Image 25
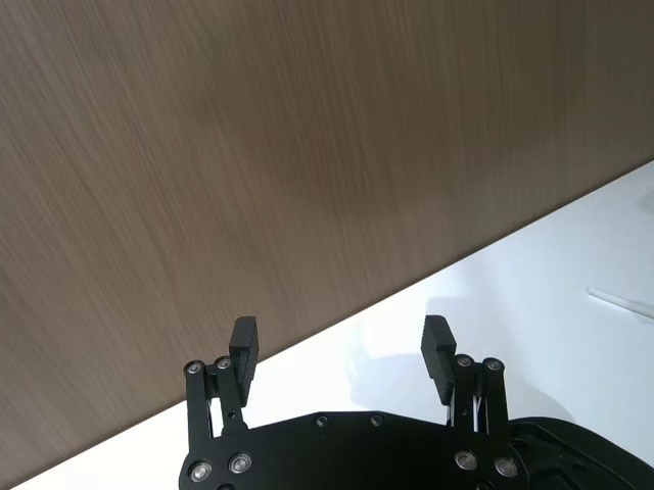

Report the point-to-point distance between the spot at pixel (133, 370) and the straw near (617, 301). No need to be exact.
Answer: 44cm
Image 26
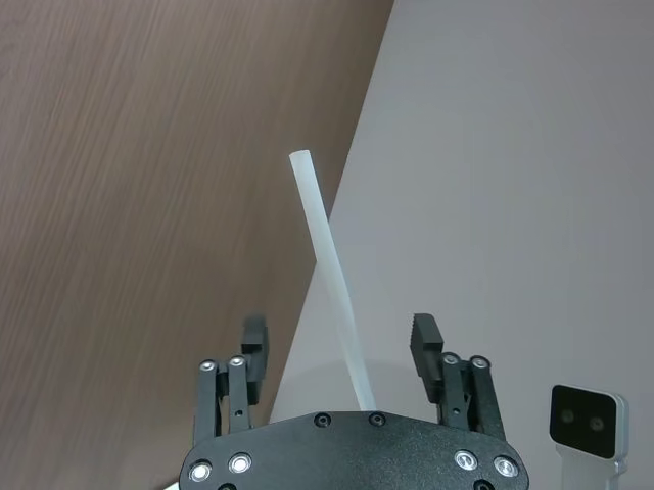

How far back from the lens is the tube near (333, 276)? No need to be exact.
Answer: 17cm
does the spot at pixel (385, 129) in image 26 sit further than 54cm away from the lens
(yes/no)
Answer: yes
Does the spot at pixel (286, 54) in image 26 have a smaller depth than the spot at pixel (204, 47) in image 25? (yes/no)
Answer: no
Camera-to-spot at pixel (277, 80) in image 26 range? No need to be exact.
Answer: 59cm
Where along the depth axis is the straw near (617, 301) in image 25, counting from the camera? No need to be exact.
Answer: 36cm
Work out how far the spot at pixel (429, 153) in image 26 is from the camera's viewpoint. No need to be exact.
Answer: 84cm
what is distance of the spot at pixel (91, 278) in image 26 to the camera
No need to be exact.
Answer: 39cm
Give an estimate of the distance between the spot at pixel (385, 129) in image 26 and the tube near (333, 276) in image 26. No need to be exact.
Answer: 77cm
